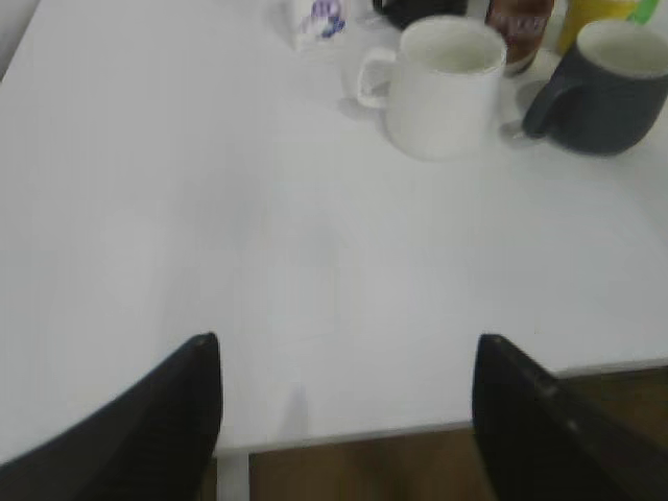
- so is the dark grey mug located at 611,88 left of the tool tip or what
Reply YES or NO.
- NO
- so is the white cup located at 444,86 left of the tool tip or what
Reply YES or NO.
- NO
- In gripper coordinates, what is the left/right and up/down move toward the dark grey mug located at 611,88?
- right 204 mm / up 37 mm
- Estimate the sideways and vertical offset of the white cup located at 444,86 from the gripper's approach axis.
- right 76 mm / up 41 mm
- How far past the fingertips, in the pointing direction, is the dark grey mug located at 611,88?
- 307 mm
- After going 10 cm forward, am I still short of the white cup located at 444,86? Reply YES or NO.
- YES
